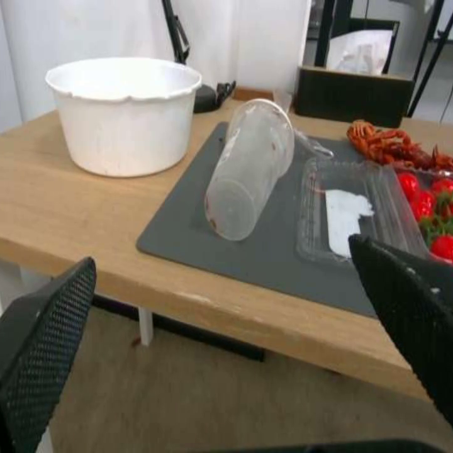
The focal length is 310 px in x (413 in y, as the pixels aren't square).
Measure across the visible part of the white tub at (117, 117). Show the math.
Actual span ~ 18.3 cm
Edge pixels: (59, 117), (192, 117)
Span in the image = 192 - 59 = 133 px
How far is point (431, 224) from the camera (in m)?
0.330
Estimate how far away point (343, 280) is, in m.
0.287
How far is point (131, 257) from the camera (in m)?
0.304
